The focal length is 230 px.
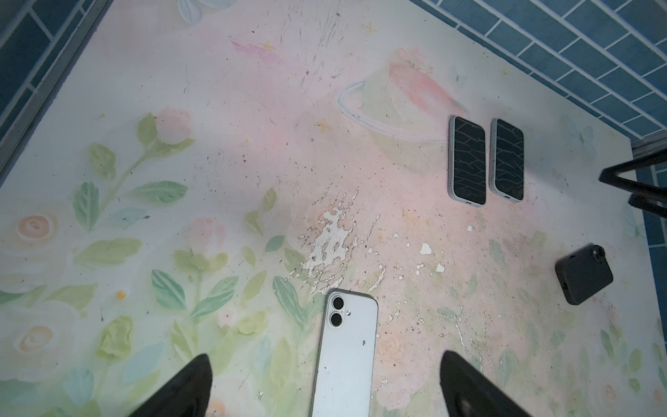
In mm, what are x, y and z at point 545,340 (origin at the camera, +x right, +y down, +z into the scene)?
(375, 176, 394)

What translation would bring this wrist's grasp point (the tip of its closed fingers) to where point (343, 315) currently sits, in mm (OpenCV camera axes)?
(26, 53, 202)

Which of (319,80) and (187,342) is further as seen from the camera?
(319,80)

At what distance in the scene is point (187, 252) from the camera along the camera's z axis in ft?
0.86

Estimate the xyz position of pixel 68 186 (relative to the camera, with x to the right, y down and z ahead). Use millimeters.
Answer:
(-264, -41, 242)

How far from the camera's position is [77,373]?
0.21m

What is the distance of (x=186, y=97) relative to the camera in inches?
11.60

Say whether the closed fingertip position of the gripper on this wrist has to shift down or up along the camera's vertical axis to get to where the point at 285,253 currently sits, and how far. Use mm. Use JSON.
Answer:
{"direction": "up", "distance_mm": 21}

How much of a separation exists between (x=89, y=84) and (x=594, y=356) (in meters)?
0.86

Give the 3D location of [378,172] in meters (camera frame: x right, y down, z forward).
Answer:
(0.083, -0.078, 0.358)

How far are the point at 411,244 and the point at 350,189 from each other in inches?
4.75

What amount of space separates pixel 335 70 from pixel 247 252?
299 mm

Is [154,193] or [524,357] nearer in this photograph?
[154,193]

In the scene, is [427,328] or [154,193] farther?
[427,328]

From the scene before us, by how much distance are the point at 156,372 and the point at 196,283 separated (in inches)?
3.38

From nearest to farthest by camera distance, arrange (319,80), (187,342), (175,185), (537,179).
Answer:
(187,342), (175,185), (319,80), (537,179)

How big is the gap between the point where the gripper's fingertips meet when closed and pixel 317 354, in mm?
207

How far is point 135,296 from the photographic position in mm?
240

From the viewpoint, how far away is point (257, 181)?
29.9 cm

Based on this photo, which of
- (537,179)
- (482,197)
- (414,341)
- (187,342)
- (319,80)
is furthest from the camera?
(537,179)

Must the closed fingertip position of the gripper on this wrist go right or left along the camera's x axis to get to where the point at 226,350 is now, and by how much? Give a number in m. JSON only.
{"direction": "left", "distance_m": 0.105}

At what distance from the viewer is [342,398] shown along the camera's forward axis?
10.97 inches

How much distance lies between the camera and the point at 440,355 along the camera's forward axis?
1.078 ft

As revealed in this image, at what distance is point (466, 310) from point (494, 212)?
0.18 m

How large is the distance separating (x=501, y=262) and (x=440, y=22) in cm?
45.9

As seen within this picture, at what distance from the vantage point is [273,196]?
0.990 feet

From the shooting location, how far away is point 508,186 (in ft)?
1.40
